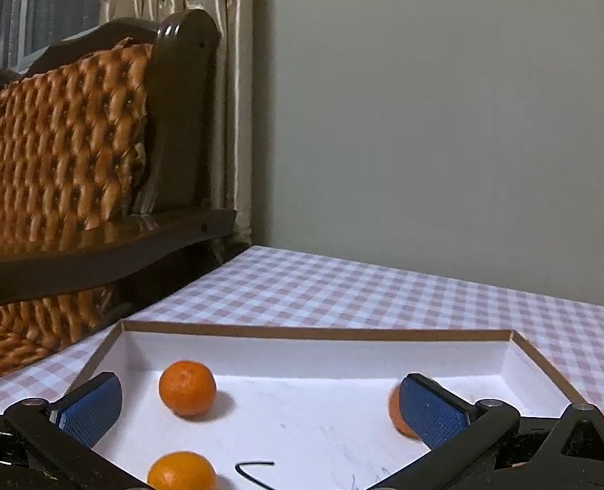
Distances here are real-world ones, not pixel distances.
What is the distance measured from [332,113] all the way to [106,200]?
0.37 m

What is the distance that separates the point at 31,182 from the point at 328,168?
52.4cm

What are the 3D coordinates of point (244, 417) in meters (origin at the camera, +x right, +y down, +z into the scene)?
(-0.037, 0.116, 0.266)

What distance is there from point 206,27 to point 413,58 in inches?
12.63

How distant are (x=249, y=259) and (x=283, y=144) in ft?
0.67

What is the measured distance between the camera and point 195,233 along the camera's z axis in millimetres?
568

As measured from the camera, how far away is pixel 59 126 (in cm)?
62.5

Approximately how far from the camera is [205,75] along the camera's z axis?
626 millimetres

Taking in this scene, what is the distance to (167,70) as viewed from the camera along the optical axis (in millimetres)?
560

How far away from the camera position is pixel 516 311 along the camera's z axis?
0.48 meters

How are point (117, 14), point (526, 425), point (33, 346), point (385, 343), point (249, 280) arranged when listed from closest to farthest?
point (526, 425)
point (385, 343)
point (249, 280)
point (33, 346)
point (117, 14)

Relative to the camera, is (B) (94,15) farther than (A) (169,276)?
Yes

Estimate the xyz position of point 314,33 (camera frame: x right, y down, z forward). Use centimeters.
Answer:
(2.6, -34.5, 62.8)

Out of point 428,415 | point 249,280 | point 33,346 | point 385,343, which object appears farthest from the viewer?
point 33,346

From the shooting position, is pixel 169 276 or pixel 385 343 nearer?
pixel 385 343

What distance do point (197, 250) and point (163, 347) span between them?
1.107ft

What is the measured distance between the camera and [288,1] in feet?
2.07

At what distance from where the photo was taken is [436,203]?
611mm

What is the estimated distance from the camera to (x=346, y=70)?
24.52 inches

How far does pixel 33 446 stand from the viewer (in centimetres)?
6.5

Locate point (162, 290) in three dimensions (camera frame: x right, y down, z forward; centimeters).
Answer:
(-19.5, 6.3, 56.8)

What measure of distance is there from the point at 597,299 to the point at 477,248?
216 mm
